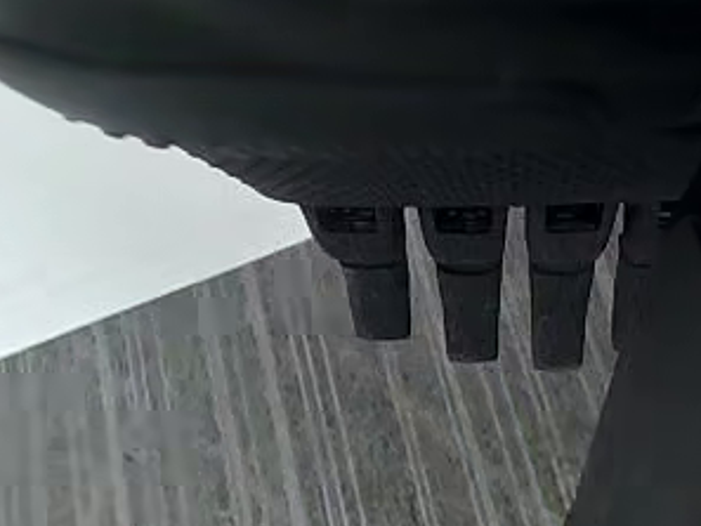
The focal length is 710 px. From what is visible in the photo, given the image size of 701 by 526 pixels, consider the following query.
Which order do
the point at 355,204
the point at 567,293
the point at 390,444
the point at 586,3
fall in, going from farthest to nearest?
the point at 390,444 → the point at 567,293 → the point at 355,204 → the point at 586,3

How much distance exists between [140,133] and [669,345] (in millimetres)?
54

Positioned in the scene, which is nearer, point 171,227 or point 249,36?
point 249,36

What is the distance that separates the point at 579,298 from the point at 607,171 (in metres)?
0.07

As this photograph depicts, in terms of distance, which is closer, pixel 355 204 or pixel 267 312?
pixel 355 204

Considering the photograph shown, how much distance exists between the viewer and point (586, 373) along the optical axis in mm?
537

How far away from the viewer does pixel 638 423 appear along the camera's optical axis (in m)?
0.06

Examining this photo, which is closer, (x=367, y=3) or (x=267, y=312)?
(x=367, y=3)

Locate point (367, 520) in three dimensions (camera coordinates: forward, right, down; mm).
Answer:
(567, 12, 206)

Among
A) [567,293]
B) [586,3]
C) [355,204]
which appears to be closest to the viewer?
[586,3]

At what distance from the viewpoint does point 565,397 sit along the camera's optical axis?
0.54 metres

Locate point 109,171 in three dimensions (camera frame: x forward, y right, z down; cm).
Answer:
(63.5, -18.1, -6.9)

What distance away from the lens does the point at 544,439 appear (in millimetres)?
538

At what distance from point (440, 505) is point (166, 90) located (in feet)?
1.75

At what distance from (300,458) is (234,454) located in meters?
0.06

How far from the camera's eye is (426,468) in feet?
1.86

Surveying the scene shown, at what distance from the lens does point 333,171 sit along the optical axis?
0.275 feet

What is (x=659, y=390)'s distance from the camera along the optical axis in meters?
0.06

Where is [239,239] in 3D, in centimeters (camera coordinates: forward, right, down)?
(70.2, -9.7, -1.9)

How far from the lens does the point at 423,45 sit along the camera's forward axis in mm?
57

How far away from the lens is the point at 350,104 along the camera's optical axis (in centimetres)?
6.5

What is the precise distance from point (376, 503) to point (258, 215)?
277 mm

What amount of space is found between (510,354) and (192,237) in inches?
12.02
